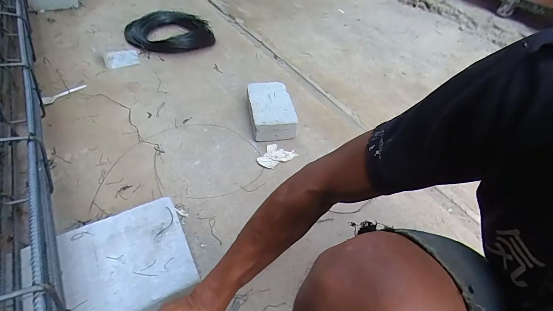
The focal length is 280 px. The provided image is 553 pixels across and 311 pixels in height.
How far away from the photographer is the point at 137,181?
27.29 inches

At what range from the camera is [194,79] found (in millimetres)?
1007

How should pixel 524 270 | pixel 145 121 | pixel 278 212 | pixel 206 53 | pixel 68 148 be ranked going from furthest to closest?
pixel 206 53
pixel 145 121
pixel 68 148
pixel 278 212
pixel 524 270

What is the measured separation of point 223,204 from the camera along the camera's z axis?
2.185 feet

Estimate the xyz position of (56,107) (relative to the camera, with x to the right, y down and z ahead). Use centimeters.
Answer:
(-64.6, -14.0, 83.0)

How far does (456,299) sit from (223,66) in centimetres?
106.0

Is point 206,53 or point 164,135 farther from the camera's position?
point 206,53

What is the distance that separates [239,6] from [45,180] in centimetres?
127.3

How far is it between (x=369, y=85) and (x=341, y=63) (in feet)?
0.53

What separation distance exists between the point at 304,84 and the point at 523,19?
42.47 inches

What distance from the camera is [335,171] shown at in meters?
0.36

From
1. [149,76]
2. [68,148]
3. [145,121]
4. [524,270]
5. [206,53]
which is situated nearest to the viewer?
[524,270]

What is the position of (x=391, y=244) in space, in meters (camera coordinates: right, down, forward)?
(0.086, 0.067, 0.213)

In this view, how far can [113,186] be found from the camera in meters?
0.69

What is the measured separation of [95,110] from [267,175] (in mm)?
562

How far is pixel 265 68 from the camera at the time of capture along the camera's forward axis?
109.4cm

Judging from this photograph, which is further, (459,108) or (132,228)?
(132,228)

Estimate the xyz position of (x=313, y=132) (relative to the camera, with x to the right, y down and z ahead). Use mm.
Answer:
(115, -70, 869)

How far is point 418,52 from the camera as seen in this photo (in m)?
1.25

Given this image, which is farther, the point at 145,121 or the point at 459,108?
the point at 145,121

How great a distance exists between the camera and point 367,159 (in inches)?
12.50

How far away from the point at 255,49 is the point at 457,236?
98.2 cm

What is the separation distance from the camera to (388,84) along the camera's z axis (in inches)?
42.10
